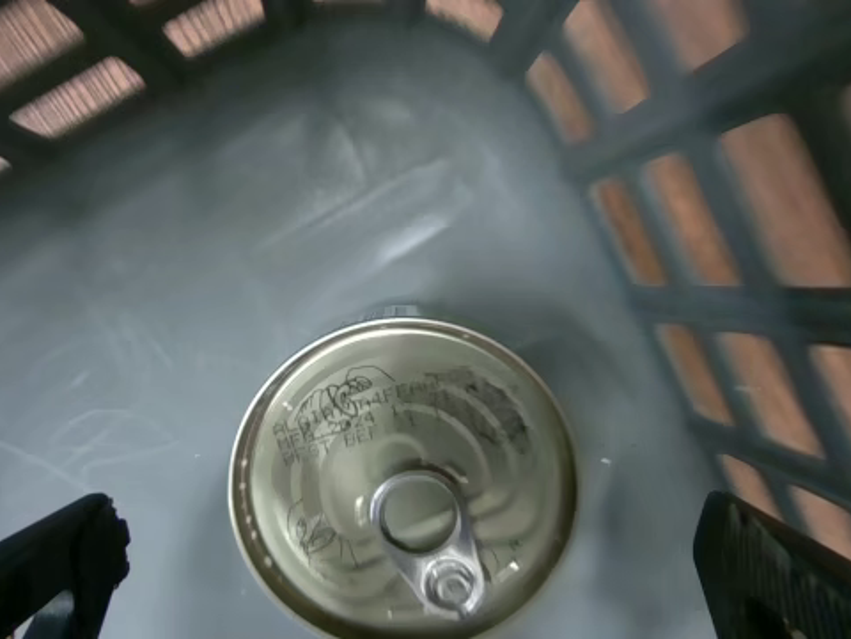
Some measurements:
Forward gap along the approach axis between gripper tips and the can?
Approx. 23 millimeters

